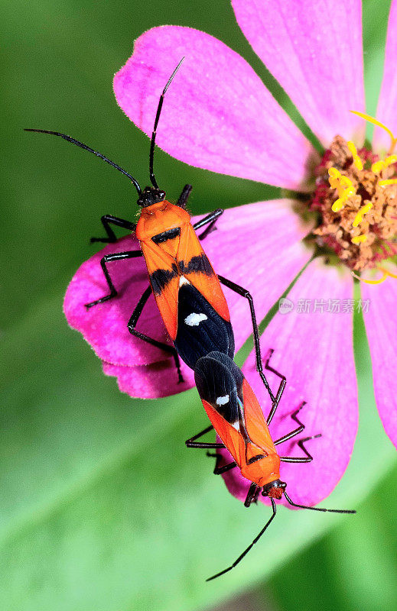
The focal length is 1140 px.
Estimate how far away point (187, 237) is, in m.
0.088
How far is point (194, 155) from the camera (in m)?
0.087
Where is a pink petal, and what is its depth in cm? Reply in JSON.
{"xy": [232, 254], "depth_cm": 9.1}
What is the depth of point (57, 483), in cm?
9.4
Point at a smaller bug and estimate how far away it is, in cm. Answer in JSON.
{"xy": [245, 434], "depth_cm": 8.9}
